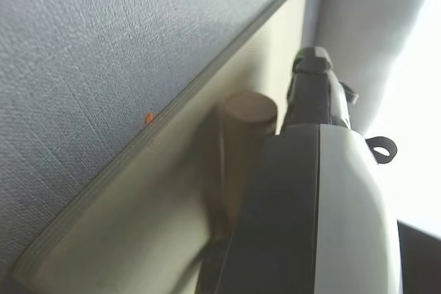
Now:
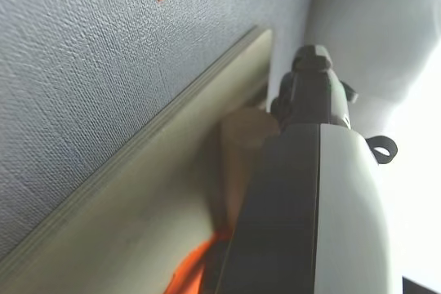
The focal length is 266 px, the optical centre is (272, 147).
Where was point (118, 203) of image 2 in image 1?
[235, 69]
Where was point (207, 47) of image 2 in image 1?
out of view
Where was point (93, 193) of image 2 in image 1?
[229, 54]
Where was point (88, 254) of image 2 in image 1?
[222, 96]
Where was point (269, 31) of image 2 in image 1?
out of view
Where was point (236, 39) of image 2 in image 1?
out of view
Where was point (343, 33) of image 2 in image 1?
out of view
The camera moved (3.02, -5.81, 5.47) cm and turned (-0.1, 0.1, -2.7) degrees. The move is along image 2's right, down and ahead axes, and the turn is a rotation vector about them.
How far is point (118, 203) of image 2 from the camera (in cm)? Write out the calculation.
Match in image 1: (235, 69)
Lens distortion: small
Without the rotation = (235, 69) rotated by (0.1, -0.1, 2.7) degrees = (238, 67)
Disparity in y = 67 - 203 = -136 px
Pixels from centre = 67 - 147 = -80 px
Depth = (focal length × move down - pixels from centre × move ahead) / disparity = (266 × (-5.81) - (-80) × 5.47) / (-136) = (-1545.46 - (-437.6)) / (-136) = -1107.86 / (-136) = 8.1 cm
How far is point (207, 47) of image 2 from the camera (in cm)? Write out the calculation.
Match in image 1: out of view, so can't triangulate
Depth ≈ 10.2 cm
